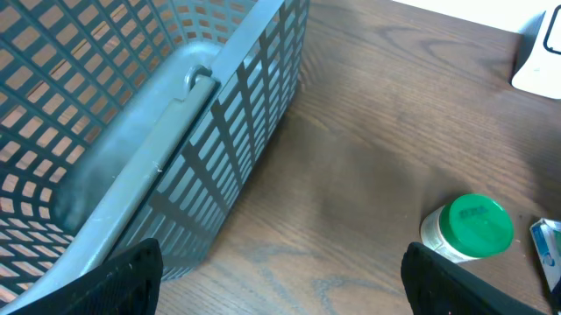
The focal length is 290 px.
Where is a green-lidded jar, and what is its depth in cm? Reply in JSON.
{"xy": [468, 228], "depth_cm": 29.8}
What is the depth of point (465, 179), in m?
0.407
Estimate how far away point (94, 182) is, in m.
0.405
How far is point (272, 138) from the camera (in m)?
0.450
